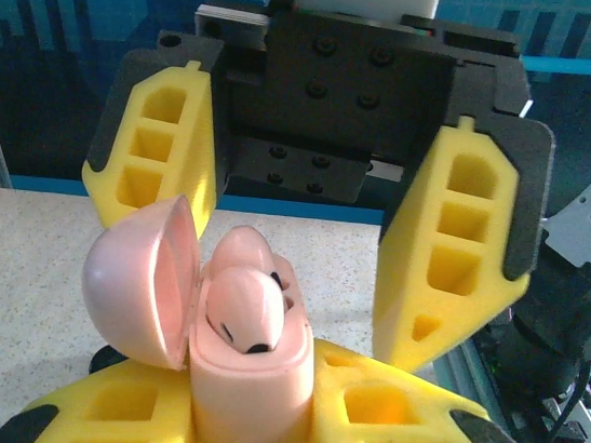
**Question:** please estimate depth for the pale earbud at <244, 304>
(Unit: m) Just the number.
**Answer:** 0.066

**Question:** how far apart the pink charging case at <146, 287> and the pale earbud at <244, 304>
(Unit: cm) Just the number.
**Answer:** 1.6

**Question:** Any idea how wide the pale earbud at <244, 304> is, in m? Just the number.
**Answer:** 0.013

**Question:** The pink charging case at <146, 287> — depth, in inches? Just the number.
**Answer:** 2.3

